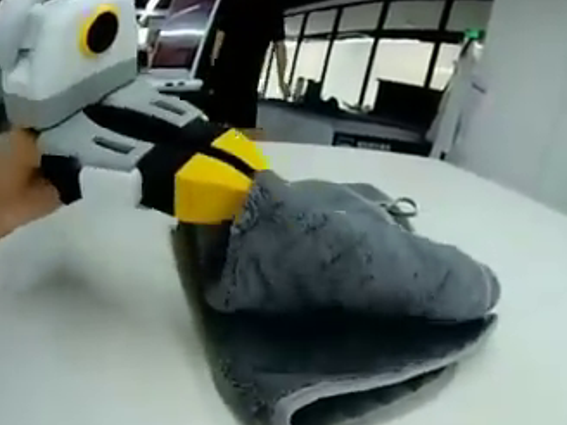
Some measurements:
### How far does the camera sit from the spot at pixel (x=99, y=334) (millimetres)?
approximately 188 millimetres

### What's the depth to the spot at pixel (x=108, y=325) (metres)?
approximately 0.197 metres

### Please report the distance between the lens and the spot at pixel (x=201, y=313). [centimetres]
approximately 22.1 centimetres

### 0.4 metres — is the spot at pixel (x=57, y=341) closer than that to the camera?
yes

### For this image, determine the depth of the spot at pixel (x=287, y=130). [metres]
approximately 2.860 metres

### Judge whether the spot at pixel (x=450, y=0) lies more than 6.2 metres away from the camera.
no

